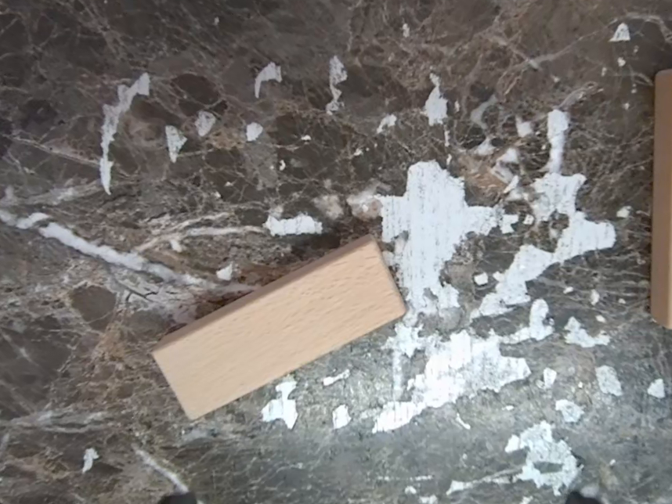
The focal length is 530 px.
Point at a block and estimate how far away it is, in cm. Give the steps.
Position in the image: (334, 299)
Edges: (169, 383), (389, 273)
Apparent span = sqrt((389 - 169)^2 + (383 - 273)^2) = 246 px
True span ≈ 8.8 cm
Depth = focal length * true span / apparent span = 530 * 8.8 / 246 = 19.0 cm
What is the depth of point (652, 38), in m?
0.192
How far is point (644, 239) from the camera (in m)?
0.205
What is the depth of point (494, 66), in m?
0.191
